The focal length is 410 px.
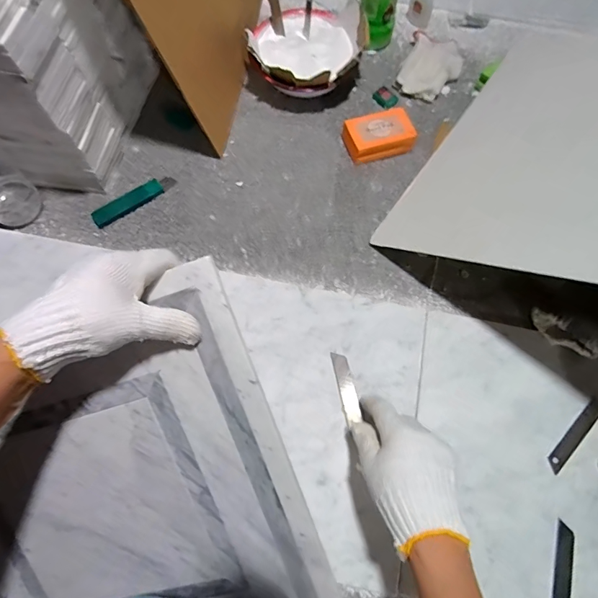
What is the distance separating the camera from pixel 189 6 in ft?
1.82

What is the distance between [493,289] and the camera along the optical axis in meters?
0.53

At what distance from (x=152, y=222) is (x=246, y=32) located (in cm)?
31.3

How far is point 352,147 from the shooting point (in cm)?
58.1

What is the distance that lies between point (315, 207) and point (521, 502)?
0.42m

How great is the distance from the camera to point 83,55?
0.47 m

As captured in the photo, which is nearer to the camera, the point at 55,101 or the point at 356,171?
the point at 55,101

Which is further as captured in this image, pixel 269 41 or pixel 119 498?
pixel 269 41

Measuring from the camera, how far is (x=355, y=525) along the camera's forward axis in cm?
41.8

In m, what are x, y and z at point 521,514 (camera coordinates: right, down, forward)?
(0.232, 0.224, 0.425)

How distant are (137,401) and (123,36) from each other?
0.48m

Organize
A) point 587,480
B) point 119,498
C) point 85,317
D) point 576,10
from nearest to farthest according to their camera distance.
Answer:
1. point 85,317
2. point 119,498
3. point 587,480
4. point 576,10

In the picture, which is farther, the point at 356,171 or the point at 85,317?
the point at 356,171

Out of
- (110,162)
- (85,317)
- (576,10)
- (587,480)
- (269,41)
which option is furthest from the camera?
(576,10)

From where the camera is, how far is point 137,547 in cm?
41.3

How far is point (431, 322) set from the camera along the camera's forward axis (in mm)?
506

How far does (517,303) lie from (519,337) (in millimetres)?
47

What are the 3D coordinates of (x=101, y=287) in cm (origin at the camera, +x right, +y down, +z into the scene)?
(-14.6, -0.9, 30.2)

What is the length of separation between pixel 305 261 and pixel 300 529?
0.31 m

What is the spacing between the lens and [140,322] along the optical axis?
314mm

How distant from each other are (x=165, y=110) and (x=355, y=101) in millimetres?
298

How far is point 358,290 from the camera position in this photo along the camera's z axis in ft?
1.71

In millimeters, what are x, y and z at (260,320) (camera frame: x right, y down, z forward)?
(-47, 27, 495)
